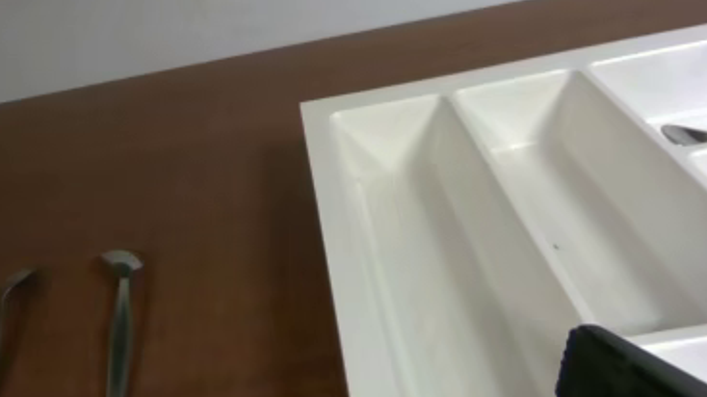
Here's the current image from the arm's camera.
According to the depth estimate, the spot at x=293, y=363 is 12.2 in from the camera.
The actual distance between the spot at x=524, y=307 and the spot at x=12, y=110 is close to 20.4 in.
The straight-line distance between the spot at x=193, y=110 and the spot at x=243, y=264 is 8.4 in.
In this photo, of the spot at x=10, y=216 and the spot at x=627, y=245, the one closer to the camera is the spot at x=627, y=245.
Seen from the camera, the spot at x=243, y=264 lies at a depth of 14.5 in.
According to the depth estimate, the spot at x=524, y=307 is 12.0 in from the camera.
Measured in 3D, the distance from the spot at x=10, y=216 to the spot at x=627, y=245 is 15.8 in.
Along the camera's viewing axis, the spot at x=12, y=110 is 22.9 in out.
